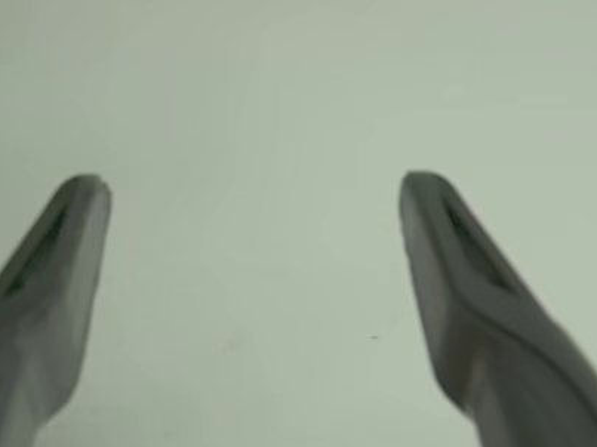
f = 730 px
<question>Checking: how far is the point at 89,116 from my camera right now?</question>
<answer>Approx. 69.0 cm.</answer>
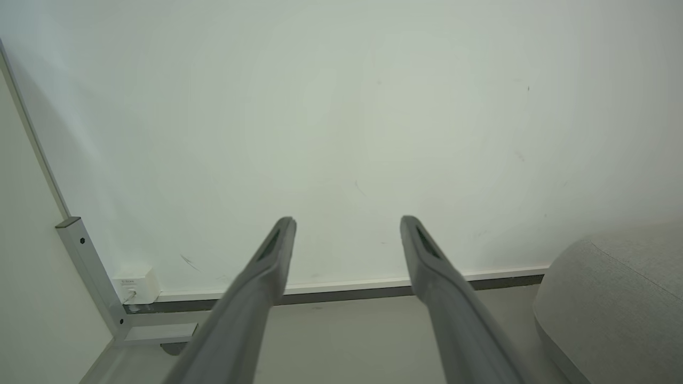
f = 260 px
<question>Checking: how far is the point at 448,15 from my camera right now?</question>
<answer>Approx. 52.1 cm.</answer>
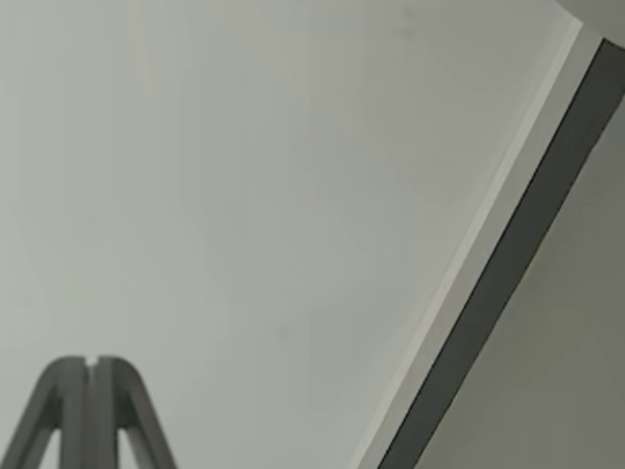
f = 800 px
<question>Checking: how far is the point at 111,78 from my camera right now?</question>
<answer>Approx. 60.4 cm.</answer>
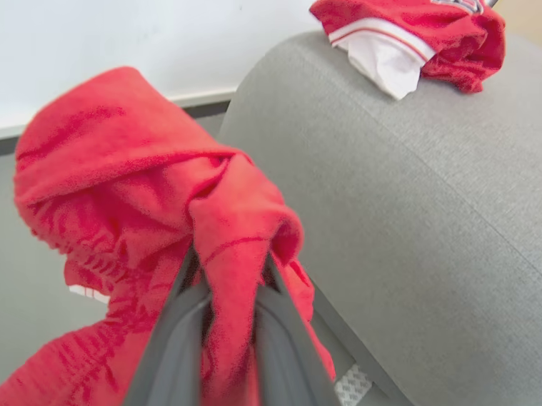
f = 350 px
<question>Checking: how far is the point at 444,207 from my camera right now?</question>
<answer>Approx. 39.3 cm.</answer>
